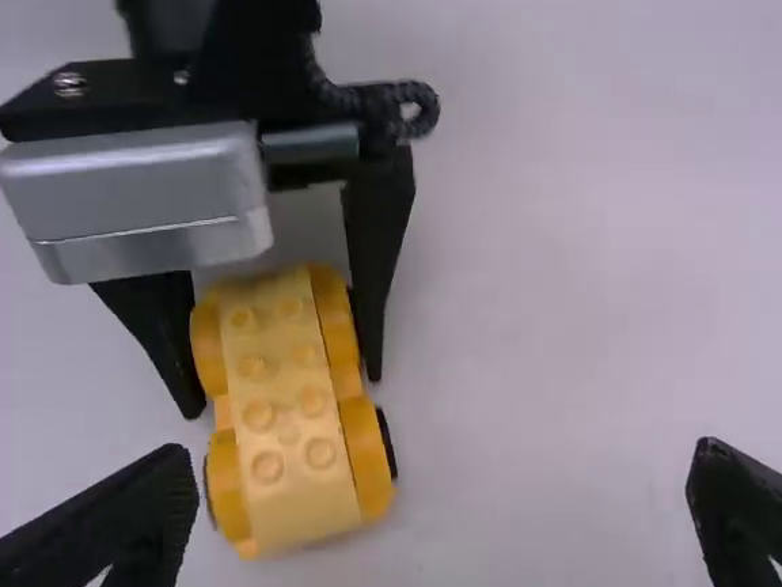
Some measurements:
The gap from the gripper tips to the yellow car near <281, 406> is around 85 mm.
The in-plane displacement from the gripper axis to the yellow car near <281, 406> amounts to 49 mm to the left and 35 mm down.
